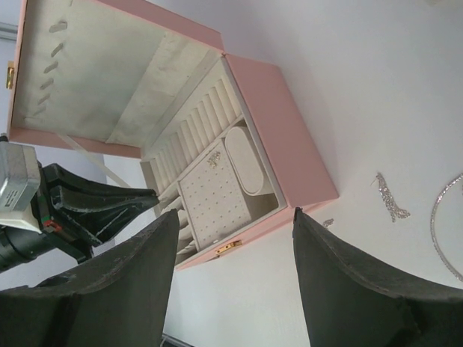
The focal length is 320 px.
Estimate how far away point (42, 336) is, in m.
0.050
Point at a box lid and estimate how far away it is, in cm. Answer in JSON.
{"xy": [111, 54], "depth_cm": 31.2}
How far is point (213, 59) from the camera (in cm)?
33.5
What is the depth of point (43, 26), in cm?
25.9
